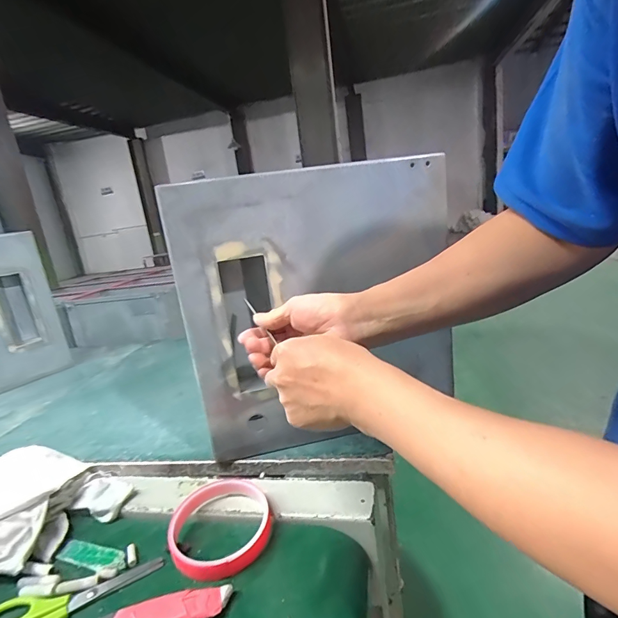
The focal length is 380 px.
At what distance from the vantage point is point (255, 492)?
1.198 ft

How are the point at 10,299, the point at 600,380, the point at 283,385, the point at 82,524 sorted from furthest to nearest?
1. the point at 600,380
2. the point at 10,299
3. the point at 82,524
4. the point at 283,385

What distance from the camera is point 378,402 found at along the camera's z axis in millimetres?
235

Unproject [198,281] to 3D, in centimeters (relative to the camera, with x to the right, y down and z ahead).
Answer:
(-11.5, -2.8, 39.8)

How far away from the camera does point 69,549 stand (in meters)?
0.341

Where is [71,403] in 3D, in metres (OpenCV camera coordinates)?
(-0.420, 0.167, 0.677)

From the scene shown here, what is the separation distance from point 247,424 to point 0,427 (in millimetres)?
487

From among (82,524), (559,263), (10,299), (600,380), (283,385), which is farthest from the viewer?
(600,380)

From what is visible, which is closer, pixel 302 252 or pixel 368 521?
pixel 368 521

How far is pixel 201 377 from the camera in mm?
419

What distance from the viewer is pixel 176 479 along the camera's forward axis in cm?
40.7

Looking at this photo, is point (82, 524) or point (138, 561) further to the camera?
point (82, 524)

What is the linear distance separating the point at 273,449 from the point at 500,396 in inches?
56.69

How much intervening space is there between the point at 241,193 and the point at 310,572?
1.111 ft

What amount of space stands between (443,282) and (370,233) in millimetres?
128

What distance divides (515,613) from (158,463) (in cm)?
92.6

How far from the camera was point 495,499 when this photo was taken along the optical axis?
0.173 metres

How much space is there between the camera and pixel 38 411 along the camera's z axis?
26.58 inches

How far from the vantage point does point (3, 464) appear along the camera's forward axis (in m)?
0.408

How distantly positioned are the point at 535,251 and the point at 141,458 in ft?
1.622

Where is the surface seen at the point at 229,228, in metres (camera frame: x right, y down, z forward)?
(-0.082, -0.082, 0.392)

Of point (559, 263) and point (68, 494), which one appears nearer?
point (559, 263)

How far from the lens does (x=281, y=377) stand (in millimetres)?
278
